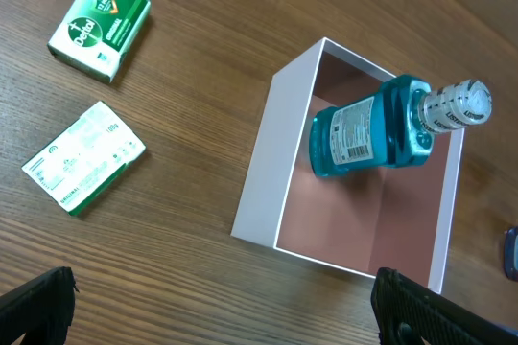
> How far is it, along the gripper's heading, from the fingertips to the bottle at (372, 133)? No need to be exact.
I'd say 7 in.
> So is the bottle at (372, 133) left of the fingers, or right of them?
That's right.
